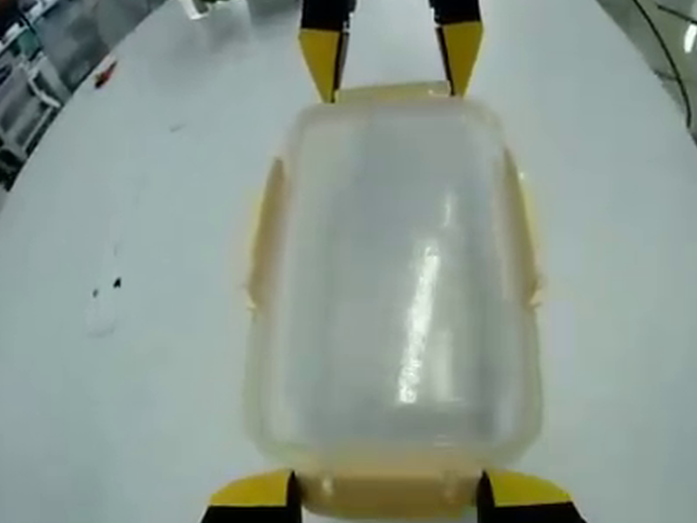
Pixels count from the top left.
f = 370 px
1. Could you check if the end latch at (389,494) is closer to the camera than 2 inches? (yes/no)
no
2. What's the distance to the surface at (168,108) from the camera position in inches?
17.7 inches
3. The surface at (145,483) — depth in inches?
8.6 inches
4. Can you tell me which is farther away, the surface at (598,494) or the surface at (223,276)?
the surface at (223,276)
